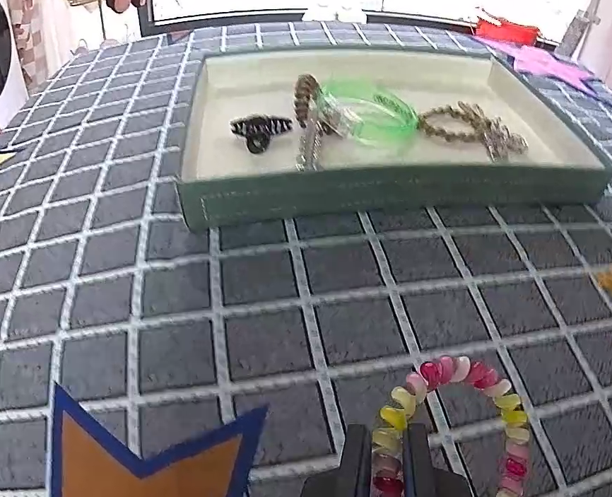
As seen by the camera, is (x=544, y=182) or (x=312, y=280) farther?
(x=544, y=182)

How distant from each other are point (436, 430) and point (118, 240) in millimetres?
202

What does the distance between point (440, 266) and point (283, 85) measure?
0.788 ft

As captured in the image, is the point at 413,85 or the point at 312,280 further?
the point at 413,85

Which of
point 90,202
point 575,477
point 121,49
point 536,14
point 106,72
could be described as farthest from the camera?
point 536,14

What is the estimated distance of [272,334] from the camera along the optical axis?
7.72 inches

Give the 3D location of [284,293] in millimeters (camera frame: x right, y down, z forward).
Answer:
(-11, 22, 213)

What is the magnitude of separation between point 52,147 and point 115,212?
0.144m

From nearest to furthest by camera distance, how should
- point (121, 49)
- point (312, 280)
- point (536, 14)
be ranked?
point (312, 280)
point (121, 49)
point (536, 14)

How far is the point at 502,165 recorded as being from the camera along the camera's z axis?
0.786ft

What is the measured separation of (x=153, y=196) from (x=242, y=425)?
167mm

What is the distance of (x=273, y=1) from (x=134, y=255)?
2.083 m

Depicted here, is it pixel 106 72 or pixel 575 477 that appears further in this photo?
pixel 106 72

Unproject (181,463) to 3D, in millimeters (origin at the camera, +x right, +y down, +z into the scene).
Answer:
(-52, 82, 153)

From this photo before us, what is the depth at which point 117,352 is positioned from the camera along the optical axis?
0.190 m

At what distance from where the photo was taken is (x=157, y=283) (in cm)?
21.9

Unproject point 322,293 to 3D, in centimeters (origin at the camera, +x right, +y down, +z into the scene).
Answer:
(0.8, 2.2, 21.2)

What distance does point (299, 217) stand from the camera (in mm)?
252

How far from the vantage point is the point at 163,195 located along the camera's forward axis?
0.272 m

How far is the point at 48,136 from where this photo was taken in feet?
1.150

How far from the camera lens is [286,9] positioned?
191.9 centimetres

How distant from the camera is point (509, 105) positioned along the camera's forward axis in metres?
0.380

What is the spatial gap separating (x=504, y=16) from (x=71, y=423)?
208.6 centimetres
